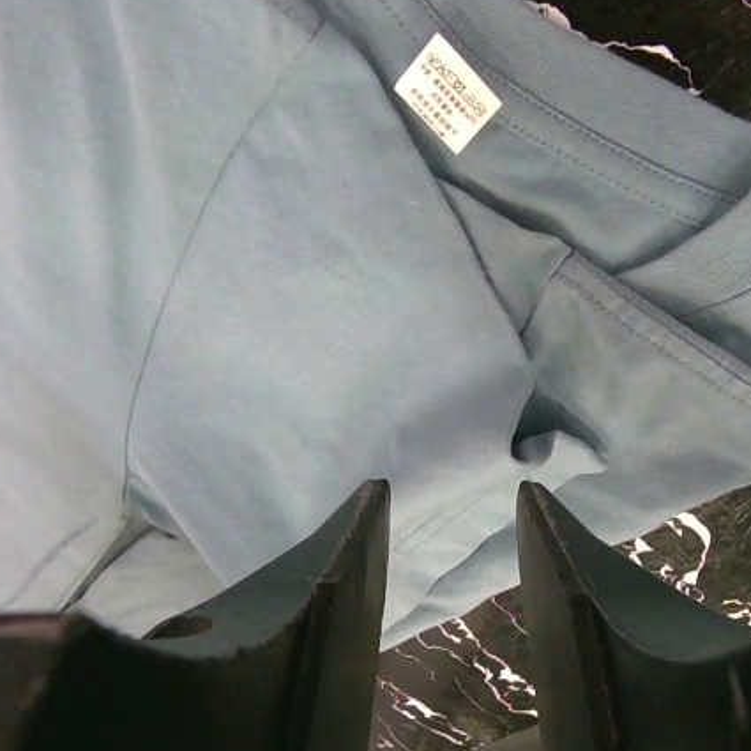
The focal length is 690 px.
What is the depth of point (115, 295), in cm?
27.1
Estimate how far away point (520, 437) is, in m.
0.234
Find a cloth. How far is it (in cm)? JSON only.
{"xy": [234, 297], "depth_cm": 25.6}
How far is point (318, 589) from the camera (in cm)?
8.8
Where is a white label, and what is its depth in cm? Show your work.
Location: (442, 89)
Edge pixels: (414, 60), (481, 128)
Size in pixels = √((481 − 414)² + (128 − 60)²) = 95 px
Physical size ≈ 2.5 cm
Depth = focal length × physical size / size in pixels = 690 × 2.5 / 95 = 18.2 cm
